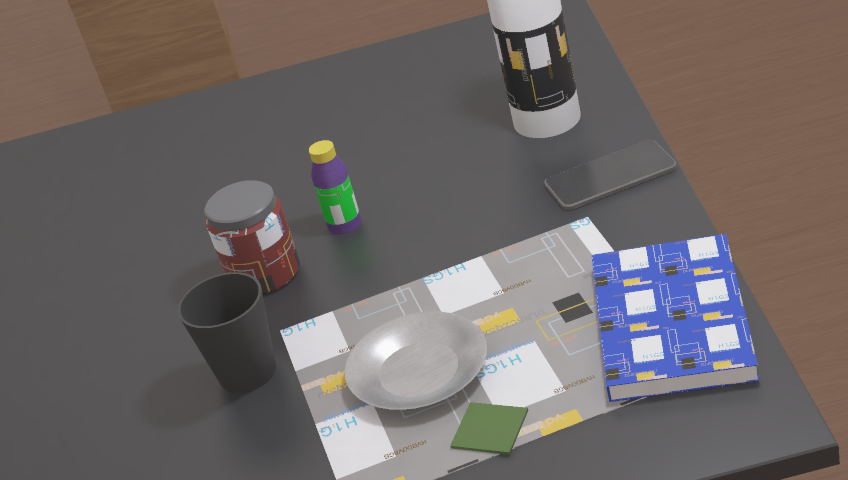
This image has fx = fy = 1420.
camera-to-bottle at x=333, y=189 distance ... 5.6 feet.
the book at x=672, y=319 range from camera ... 4.8 feet.
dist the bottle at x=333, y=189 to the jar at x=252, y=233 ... 0.4 feet.
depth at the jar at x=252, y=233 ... 5.3 feet.
